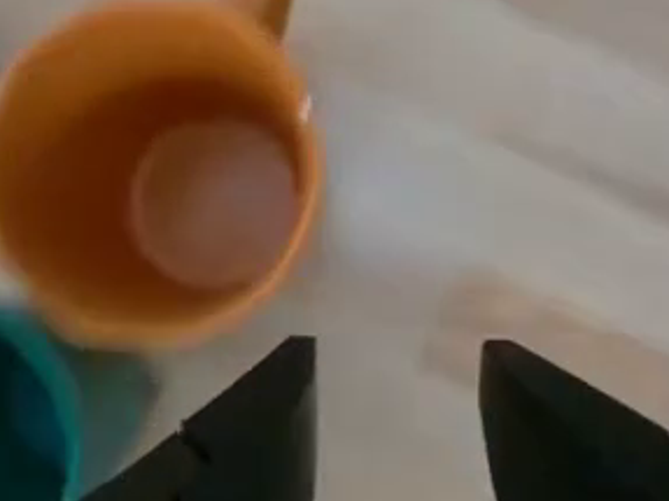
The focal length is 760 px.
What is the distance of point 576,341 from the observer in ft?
0.93

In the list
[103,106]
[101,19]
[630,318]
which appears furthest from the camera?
[630,318]

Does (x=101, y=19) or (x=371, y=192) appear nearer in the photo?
(x=101, y=19)

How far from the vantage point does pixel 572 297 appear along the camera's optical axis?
28.6 cm

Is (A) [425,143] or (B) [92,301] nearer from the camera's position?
(B) [92,301]

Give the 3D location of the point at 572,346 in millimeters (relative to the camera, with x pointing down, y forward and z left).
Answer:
(36, 285, -89)

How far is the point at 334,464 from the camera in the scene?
0.29 m

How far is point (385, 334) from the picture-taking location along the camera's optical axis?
0.29 m

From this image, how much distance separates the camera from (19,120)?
20.8 cm

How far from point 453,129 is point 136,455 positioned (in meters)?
0.17

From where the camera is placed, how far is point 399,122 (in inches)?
11.54

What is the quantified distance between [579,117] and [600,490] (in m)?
0.24

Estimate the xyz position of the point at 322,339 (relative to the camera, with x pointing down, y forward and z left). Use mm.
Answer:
(34, 289, 5)

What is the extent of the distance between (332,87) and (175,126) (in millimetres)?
63

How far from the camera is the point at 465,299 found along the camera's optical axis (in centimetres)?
28.8

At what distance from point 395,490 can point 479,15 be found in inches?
7.31

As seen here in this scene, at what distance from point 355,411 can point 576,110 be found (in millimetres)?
143

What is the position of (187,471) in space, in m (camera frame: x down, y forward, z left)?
(0.019, 0.067, 0.013)

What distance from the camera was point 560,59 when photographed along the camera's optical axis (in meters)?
0.29

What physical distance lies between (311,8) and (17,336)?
0.572 feet

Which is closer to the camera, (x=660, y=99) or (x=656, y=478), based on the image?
(x=656, y=478)

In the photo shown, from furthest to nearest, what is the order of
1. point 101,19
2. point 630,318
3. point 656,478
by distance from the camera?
point 630,318
point 101,19
point 656,478

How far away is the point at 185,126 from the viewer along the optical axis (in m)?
0.29
